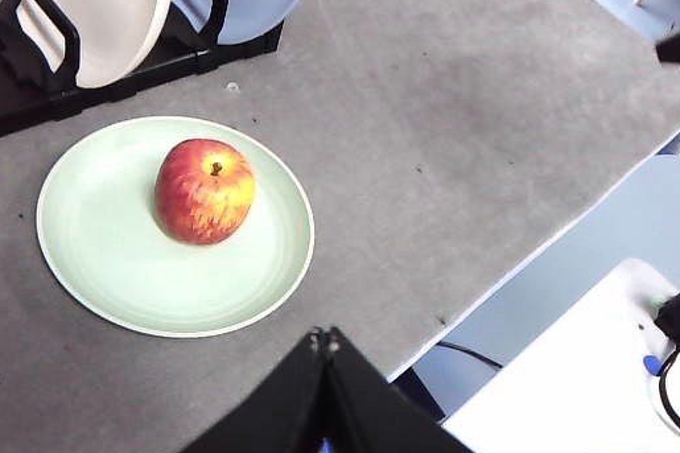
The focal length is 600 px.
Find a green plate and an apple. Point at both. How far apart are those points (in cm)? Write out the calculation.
Green plate: at (163, 285), depth ≈ 43.4 cm
Apple: at (204, 182), depth ≈ 41.9 cm
Offset in the image plane ≈ 8.0 cm
Depth offset = 43.4 - 41.9 = 1.5 cm
Total distance = √(offset in the image plane² + depth offset²) = √(8.0² + 1.5²) = 8.1 cm
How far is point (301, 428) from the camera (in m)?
0.09
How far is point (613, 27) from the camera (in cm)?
85.9
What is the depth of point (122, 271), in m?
0.43
